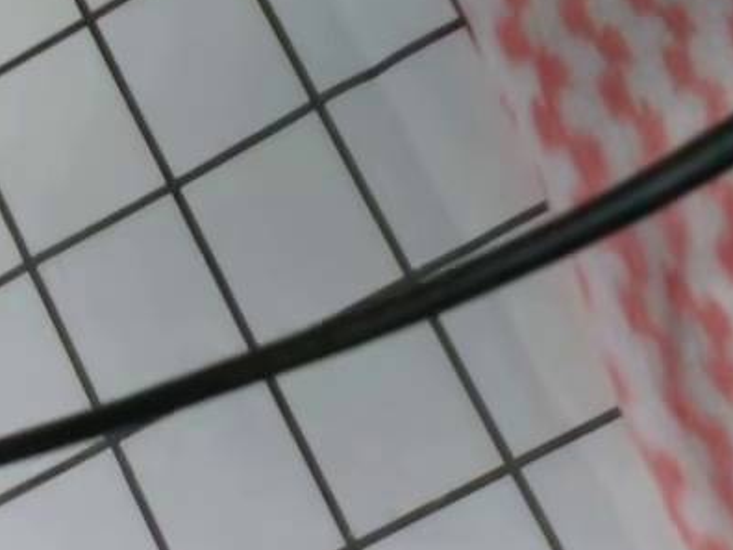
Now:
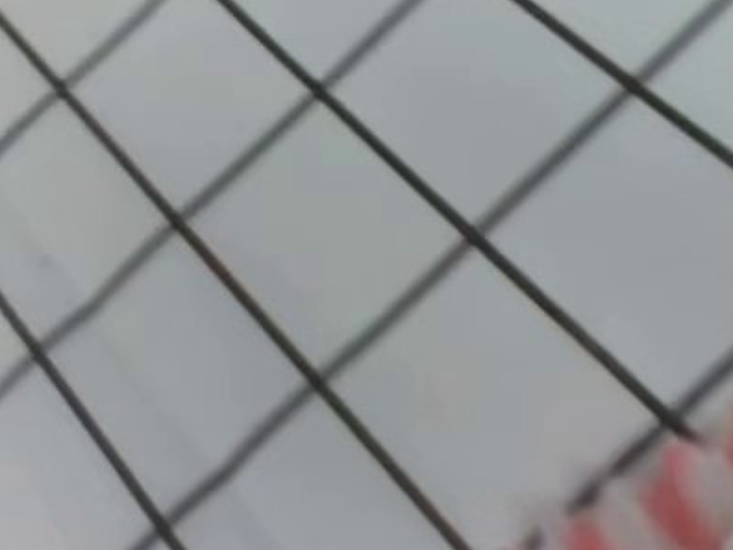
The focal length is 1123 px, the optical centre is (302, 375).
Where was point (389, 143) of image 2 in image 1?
out of view
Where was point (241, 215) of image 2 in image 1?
out of view
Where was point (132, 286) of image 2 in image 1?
out of view
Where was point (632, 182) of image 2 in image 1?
out of view
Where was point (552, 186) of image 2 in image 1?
out of view
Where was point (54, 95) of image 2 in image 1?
out of view
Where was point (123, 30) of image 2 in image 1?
out of view
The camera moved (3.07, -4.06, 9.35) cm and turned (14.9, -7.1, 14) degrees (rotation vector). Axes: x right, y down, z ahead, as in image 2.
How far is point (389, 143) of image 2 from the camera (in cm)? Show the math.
Match in image 1: out of view, so can't triangulate
Depth by eye ~ 19.9 cm
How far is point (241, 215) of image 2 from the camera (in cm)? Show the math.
Match in image 1: out of view, so can't triangulate
Depth by eye ~ 20.6 cm
